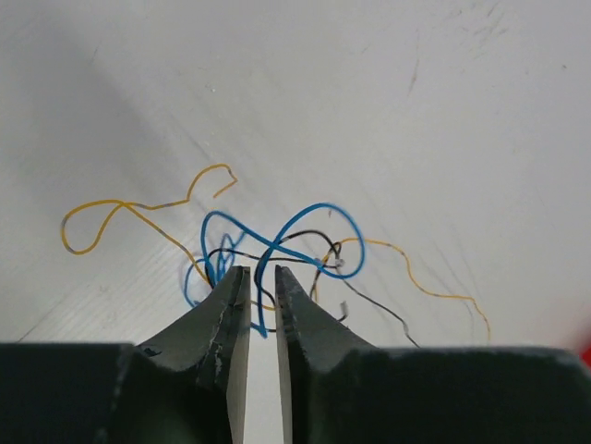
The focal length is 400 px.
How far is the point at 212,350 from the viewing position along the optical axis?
0.237ft

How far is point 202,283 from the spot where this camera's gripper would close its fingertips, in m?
0.138

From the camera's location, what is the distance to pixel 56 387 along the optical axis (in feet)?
0.095

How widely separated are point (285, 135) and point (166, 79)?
88mm

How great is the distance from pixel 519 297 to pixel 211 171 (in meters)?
0.337

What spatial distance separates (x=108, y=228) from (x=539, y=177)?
0.387m

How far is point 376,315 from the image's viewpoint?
344 millimetres

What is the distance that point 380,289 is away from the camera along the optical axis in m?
0.340

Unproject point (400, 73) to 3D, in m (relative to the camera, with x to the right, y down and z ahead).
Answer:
(0.079, -0.114, 0.315)

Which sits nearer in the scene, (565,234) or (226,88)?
(226,88)

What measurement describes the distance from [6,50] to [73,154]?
0.209ft

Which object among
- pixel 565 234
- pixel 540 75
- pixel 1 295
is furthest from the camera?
pixel 565 234

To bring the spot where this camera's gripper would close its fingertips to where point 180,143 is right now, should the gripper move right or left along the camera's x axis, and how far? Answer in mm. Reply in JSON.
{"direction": "left", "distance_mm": 61}

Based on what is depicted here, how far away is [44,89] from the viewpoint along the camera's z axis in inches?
8.53

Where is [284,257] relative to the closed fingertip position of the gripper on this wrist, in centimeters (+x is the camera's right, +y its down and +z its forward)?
(0.5, 0.6, 14.9)

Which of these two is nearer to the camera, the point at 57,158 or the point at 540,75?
the point at 57,158

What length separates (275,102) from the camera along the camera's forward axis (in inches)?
10.86

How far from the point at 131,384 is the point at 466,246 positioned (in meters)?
0.380

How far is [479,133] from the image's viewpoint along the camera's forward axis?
1.176ft

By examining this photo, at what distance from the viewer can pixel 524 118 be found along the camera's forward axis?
1.238ft

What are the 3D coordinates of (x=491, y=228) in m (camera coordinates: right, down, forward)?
(0.180, 0.006, 0.383)

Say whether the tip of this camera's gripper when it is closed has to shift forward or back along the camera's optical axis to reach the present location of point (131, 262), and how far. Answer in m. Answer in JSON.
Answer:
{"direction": "forward", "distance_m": 0.104}

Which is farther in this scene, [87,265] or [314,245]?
[314,245]

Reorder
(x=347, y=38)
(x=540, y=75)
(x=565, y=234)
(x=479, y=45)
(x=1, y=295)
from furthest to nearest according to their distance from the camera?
(x=565, y=234) > (x=540, y=75) > (x=479, y=45) > (x=347, y=38) > (x=1, y=295)

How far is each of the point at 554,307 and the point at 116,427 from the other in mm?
507

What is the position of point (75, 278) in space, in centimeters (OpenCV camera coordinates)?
(-14.0, 3.6, 23.9)

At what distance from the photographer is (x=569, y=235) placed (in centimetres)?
43.1
